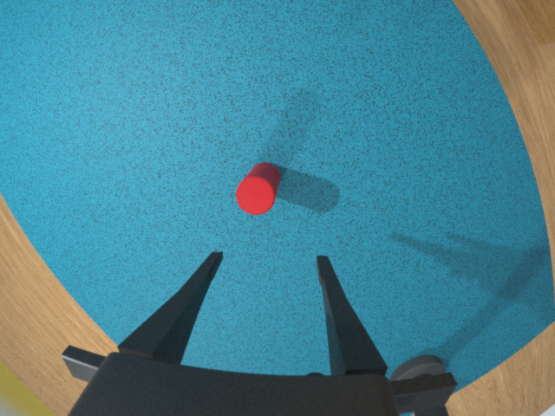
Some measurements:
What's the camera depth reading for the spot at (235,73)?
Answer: Around 256 millimetres.
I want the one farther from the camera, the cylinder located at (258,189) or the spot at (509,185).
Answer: The spot at (509,185).
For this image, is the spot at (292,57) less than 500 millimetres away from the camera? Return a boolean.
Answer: True
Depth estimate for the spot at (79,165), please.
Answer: Around 295 millimetres.
